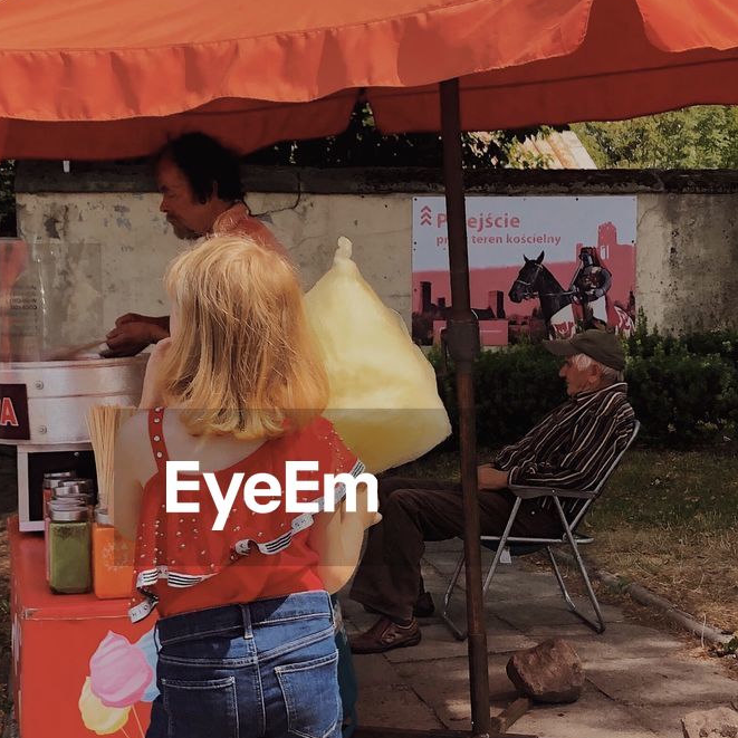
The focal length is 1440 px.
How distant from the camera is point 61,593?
12.5 ft

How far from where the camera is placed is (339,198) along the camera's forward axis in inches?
443

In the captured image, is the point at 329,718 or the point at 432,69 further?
the point at 432,69

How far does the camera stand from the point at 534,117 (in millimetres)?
5897

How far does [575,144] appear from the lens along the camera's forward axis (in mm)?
40411

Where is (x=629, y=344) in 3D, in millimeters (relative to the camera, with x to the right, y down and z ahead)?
(2195, -200, 12266)

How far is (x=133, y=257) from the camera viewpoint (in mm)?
10196

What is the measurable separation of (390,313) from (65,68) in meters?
1.01

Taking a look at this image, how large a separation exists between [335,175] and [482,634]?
714 cm

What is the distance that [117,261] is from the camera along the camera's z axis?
10183mm

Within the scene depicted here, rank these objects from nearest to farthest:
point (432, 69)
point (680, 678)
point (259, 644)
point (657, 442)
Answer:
point (259, 644), point (432, 69), point (680, 678), point (657, 442)

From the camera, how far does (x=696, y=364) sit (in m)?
11.4

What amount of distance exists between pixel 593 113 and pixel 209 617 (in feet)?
12.9

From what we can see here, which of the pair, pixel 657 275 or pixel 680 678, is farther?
pixel 657 275

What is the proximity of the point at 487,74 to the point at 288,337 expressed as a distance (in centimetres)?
333

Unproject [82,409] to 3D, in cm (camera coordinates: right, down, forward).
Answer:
(-81, 11, 403)

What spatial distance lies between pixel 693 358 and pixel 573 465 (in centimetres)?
594

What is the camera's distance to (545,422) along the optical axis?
6.00 metres

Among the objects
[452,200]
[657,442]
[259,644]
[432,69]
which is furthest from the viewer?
[657,442]

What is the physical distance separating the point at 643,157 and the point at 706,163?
344 inches

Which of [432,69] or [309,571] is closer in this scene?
[309,571]

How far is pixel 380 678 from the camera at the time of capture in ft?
17.8

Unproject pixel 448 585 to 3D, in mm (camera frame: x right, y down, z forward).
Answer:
(392, 1069, 7044)
